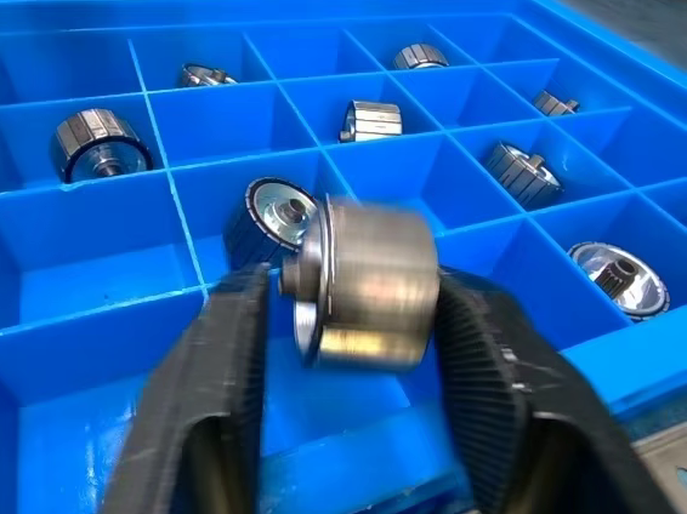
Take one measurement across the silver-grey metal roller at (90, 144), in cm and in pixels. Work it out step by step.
Real size ~ 3.2 cm
Endpoints: (51, 150), (136, 137)
Apparent size = sqrt((136 - 51)**2 + (150 - 137)**2) = 86 px
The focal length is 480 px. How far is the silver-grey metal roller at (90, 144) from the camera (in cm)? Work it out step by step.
Distance from the camera = focal length * real size / apparent size = 480 * 3.2 / 86 = 17.9 cm
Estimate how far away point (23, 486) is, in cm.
12.0
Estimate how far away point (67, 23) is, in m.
0.195
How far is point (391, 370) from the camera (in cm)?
9.3
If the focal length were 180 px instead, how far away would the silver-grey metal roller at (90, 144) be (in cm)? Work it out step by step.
Distance from the camera = focal length * real size / apparent size = 180 * 3.2 / 86 = 6.7 cm
